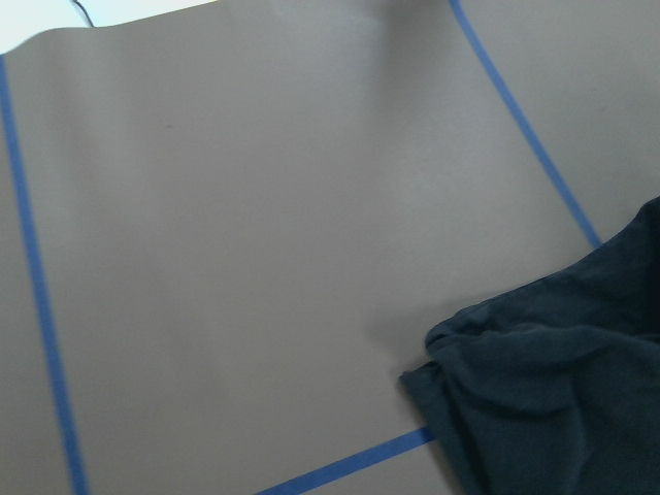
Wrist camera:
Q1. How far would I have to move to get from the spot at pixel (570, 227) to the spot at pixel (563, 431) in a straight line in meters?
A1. Around 0.152m.

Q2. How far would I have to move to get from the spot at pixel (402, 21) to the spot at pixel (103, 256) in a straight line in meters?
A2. Around 0.325m.

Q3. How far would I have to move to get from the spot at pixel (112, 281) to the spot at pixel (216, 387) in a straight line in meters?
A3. Around 0.108m.

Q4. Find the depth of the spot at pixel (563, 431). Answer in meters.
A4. Around 0.313m.

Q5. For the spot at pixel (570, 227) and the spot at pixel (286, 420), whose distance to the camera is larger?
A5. The spot at pixel (570, 227).

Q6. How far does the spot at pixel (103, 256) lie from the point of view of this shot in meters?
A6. Around 0.349m.

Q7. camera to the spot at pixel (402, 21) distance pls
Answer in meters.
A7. Around 0.434m.

